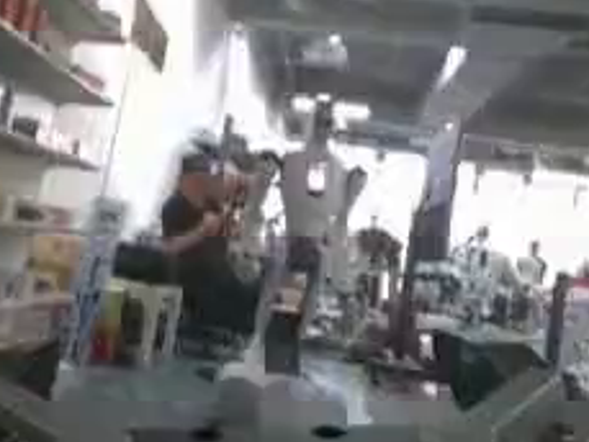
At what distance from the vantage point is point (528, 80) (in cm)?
863.4

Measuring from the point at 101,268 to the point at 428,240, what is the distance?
89.22 inches

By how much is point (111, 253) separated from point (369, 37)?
4.046m

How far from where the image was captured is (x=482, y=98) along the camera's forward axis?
8.621 meters

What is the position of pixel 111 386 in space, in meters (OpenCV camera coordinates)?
(-0.961, 0.861, 4.459)

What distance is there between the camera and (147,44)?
5.537 meters

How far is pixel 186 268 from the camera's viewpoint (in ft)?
18.223

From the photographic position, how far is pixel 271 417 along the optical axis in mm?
3606

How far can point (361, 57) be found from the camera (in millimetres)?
8703

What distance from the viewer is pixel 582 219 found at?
825.5cm

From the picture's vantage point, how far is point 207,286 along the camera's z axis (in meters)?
5.699

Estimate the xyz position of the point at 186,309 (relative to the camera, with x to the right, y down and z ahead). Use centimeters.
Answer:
(-73.3, 58.6, 572.3)

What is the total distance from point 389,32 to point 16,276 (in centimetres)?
522.6

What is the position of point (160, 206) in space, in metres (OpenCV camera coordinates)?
(-1.014, -0.110, 6.364)

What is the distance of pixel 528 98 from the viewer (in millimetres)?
8651
